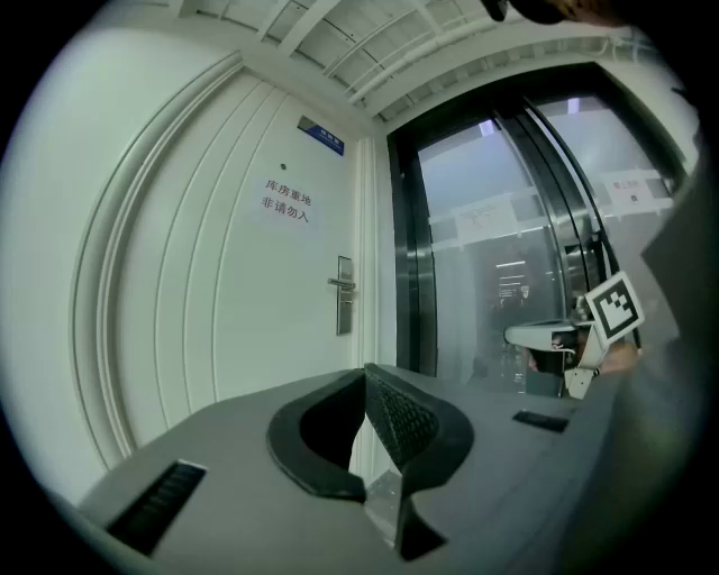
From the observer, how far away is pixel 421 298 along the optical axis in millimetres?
1004

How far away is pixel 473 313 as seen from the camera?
31.71 inches

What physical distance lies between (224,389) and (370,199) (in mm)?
1029

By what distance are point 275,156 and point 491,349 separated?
1326mm

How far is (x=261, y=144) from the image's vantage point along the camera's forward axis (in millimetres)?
488

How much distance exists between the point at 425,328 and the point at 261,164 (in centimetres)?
112.6

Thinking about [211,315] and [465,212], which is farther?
[465,212]

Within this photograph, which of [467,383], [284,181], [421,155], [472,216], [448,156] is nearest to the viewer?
[284,181]

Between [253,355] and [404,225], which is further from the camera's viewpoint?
[404,225]

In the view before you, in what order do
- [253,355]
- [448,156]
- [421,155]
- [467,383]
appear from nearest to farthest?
[253,355] → [467,383] → [448,156] → [421,155]

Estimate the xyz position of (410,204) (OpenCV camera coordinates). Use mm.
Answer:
(348, -592, 1143)

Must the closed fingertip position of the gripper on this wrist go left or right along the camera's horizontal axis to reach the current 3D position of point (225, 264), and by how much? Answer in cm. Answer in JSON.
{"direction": "left", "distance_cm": 40.2}

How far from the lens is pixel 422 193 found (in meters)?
1.101

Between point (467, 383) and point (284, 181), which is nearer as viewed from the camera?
point (284, 181)

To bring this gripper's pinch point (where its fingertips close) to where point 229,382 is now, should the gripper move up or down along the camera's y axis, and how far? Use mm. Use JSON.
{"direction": "down", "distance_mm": 220}

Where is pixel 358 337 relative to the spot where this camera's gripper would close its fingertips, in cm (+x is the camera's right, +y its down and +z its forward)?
(-2.5, 17.2, 60.6)

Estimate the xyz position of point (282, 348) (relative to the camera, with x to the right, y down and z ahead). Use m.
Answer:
(-0.261, 0.205, 0.502)

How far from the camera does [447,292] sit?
0.916 m

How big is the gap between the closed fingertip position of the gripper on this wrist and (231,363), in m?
0.494

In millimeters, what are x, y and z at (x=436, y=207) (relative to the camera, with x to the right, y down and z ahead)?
(493, -528, 1023)

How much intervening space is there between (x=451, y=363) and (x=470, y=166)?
1245mm

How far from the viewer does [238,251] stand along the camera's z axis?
17.17 inches

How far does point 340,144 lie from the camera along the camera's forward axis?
2.705ft

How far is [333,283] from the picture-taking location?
1.993 feet

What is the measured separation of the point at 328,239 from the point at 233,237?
1.211 feet

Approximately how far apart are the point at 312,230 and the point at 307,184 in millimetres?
215

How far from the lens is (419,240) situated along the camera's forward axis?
1.072 metres
